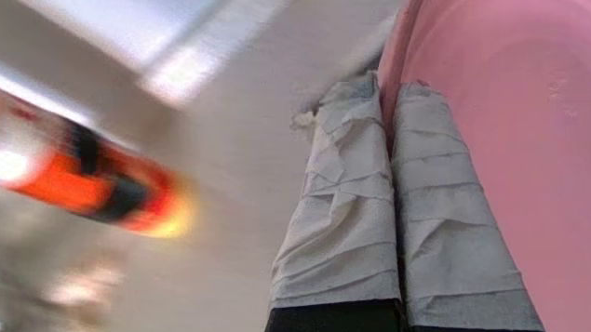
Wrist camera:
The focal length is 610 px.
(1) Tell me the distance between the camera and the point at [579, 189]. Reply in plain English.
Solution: The z-distance from the camera to the point at [579, 189] is 18.3 cm.
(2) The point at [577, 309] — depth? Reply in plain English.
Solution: Measured from the camera, the point at [577, 309] is 18.1 cm away.
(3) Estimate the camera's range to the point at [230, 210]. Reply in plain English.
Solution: The point at [230, 210] lies at roughly 41.7 cm from the camera.
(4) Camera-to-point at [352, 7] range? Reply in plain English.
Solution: The distance from the camera to the point at [352, 7] is 41.9 cm.
